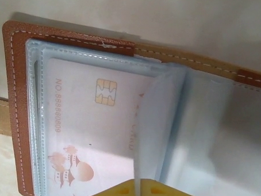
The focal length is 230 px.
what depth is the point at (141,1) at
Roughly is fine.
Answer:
4 inches
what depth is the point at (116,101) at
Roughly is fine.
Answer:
4 inches
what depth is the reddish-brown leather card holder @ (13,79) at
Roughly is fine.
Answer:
4 inches
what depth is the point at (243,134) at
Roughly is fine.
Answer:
4 inches
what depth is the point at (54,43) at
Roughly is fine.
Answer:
4 inches
